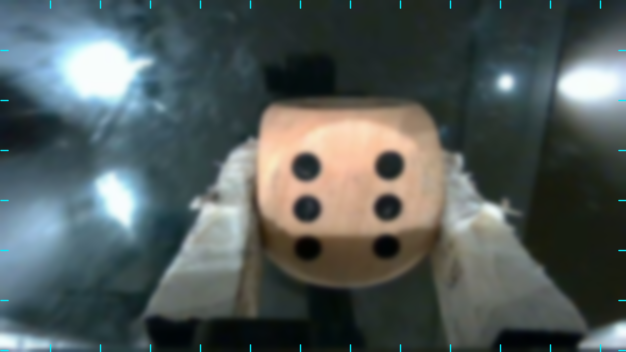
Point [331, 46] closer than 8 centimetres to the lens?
nope

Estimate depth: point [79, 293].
roughly 18.0 centimetres

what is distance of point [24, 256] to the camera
roughly 17.5 centimetres

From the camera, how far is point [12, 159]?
roughly 16.3 centimetres

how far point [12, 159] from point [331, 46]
roughly 15.9 centimetres

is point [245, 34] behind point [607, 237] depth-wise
nope

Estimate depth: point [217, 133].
roughly 16.0 centimetres

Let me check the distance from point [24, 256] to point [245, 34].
roughly 15.9 centimetres

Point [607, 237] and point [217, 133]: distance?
roughly 20.7 centimetres

